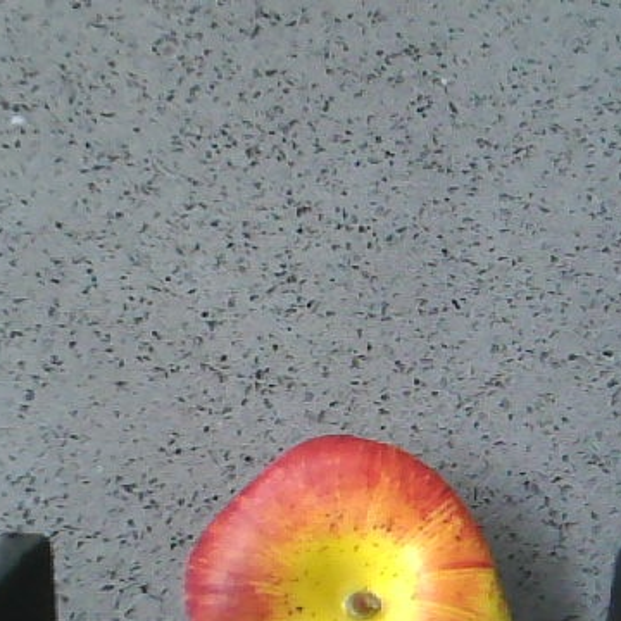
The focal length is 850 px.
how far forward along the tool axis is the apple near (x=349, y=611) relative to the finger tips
3.8 cm
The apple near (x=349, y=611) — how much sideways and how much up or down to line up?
0.3 cm to the right; 3.0 cm down
